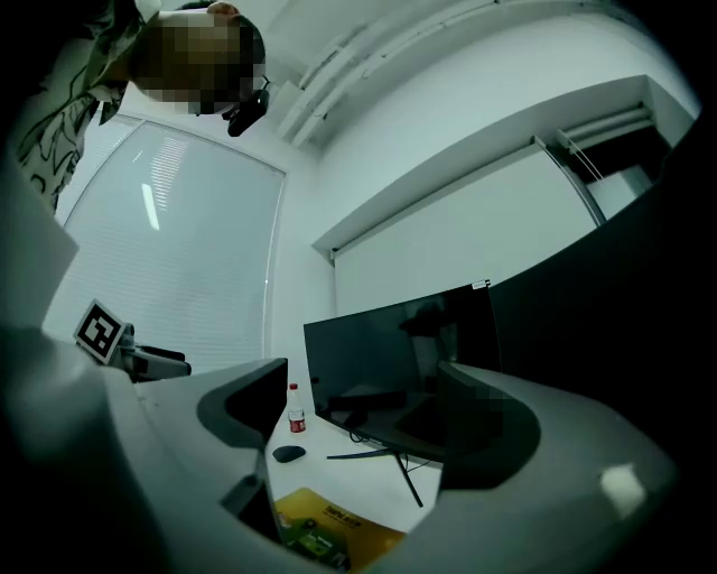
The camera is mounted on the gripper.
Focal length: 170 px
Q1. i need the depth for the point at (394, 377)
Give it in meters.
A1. 0.338 m

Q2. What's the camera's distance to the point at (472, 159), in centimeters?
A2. 52.8 cm

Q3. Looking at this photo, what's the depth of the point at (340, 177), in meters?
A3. 1.023 m

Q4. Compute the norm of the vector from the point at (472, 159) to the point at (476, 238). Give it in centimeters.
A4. 34.3 cm

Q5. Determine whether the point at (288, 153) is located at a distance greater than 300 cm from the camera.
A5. No

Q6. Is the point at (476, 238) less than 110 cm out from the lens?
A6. Yes

